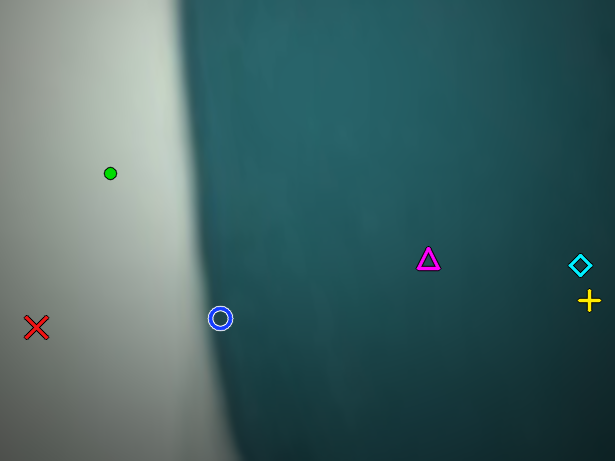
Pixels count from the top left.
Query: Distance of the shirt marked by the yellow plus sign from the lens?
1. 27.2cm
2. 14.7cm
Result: 1
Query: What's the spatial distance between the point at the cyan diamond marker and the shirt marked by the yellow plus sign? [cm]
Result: 0.8cm
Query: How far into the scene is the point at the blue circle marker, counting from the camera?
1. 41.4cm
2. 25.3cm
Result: 2
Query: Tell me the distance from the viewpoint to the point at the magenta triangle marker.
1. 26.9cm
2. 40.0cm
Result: 1
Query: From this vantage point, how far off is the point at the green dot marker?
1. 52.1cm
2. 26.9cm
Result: 2
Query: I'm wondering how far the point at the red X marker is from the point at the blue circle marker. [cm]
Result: 3.4cm
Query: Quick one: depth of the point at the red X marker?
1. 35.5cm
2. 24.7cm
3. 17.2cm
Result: 2
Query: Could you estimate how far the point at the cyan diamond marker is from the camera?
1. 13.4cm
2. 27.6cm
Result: 2
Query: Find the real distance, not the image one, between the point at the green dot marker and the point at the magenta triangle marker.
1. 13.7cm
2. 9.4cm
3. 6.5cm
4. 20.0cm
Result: 3
